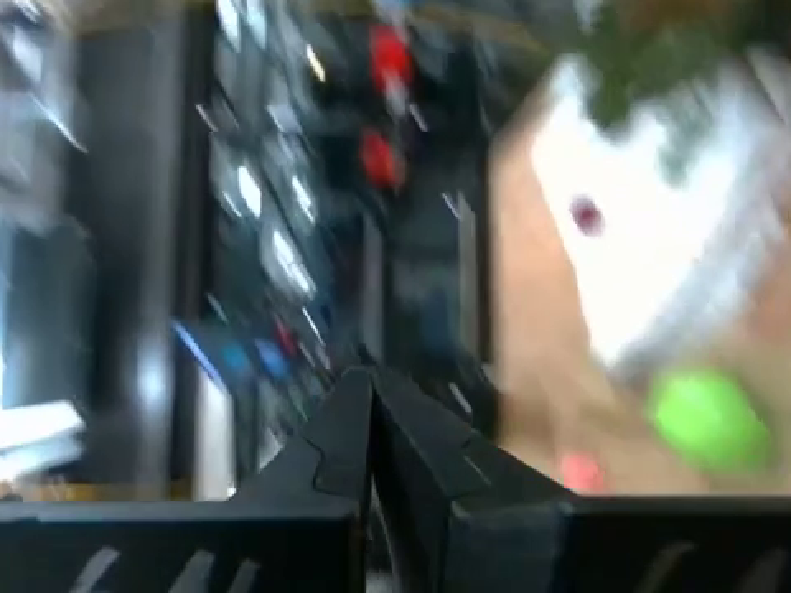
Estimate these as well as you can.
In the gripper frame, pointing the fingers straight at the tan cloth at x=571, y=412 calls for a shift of 21.8cm to the right and 21.5cm down.
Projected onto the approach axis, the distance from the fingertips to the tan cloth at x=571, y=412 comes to 32.6cm.
